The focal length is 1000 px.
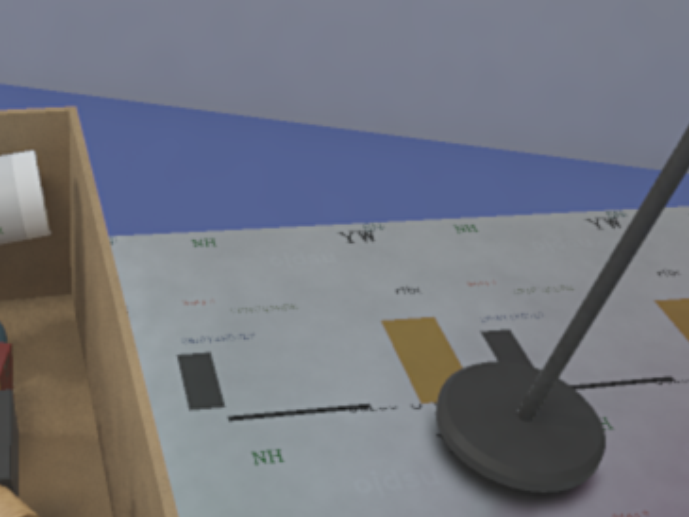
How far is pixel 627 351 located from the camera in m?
0.834

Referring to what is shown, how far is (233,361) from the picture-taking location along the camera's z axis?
75.4 centimetres

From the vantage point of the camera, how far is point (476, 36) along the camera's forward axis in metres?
2.855

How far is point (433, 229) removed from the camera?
937 millimetres

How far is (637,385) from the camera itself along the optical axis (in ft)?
2.633

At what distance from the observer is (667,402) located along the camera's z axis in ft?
2.598
